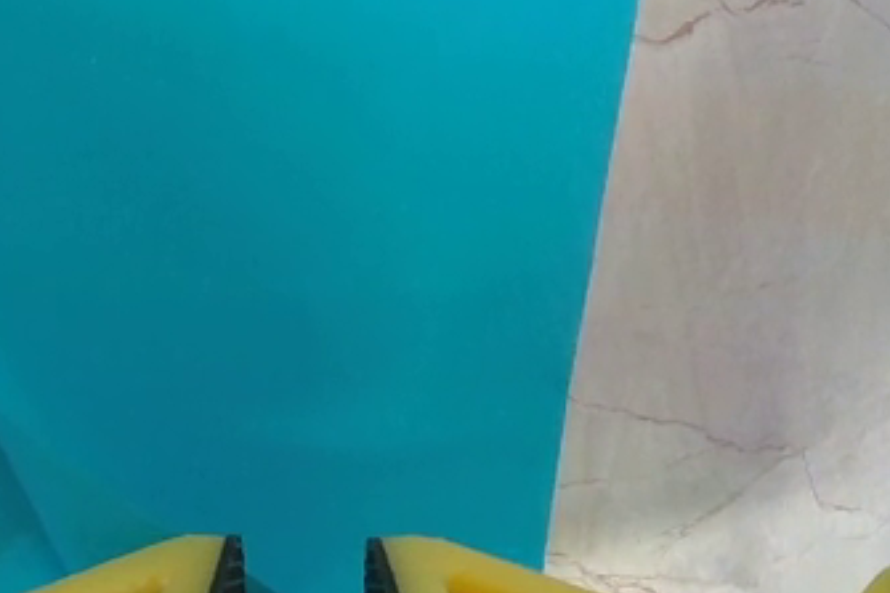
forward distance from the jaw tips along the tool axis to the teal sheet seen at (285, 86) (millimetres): 40
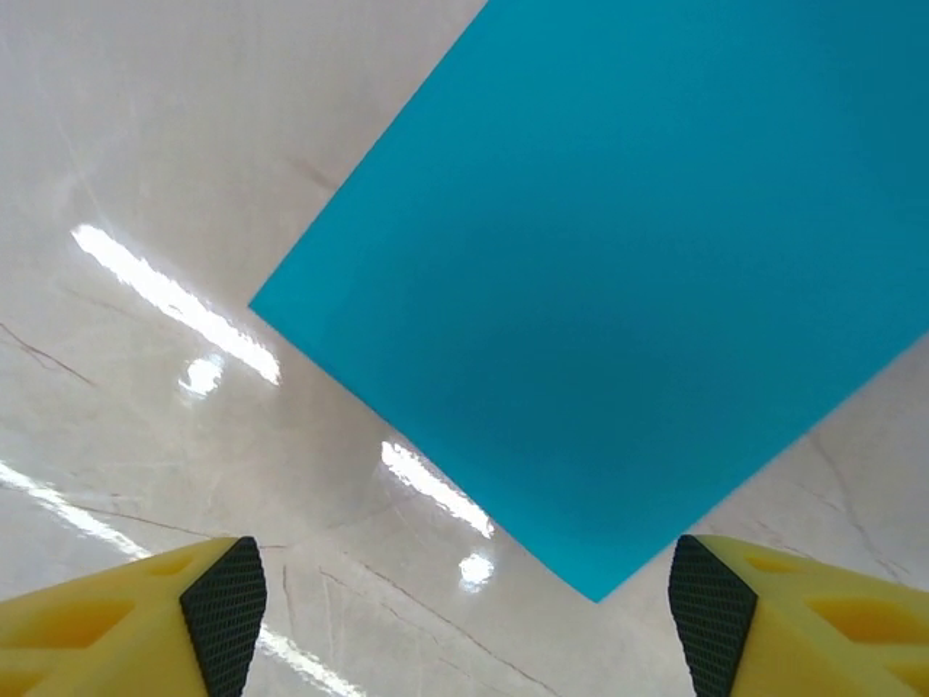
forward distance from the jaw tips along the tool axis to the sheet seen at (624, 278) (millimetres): 31
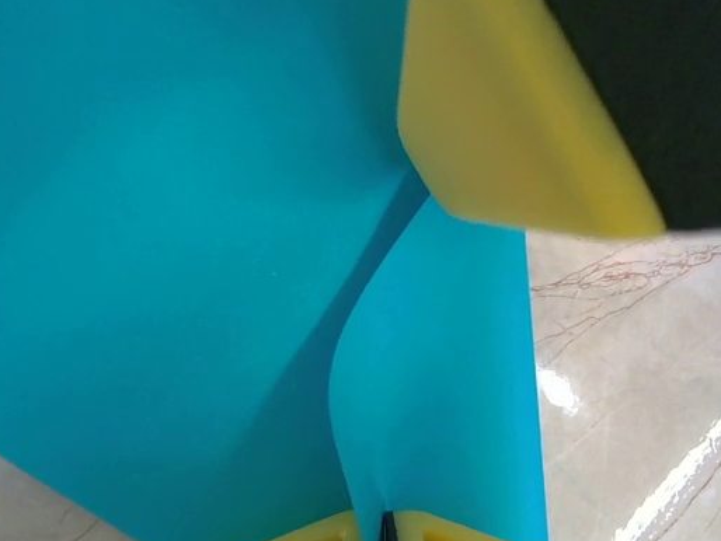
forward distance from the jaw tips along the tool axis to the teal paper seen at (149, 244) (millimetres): 9
